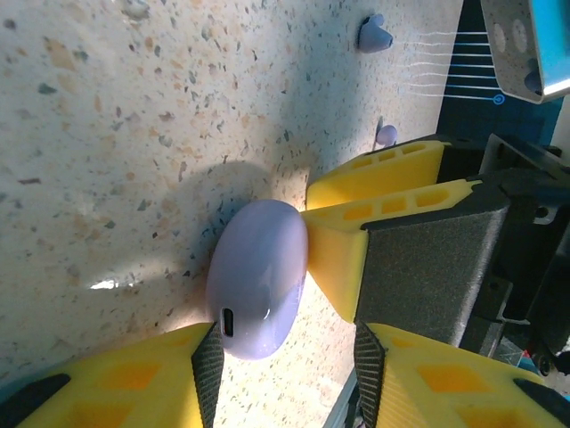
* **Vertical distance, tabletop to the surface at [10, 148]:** 0.0 centimeters.
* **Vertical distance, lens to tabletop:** 6.2 centimeters.
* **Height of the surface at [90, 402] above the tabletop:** 1.7 centimeters.
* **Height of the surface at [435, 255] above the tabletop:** 6.0 centimeters.
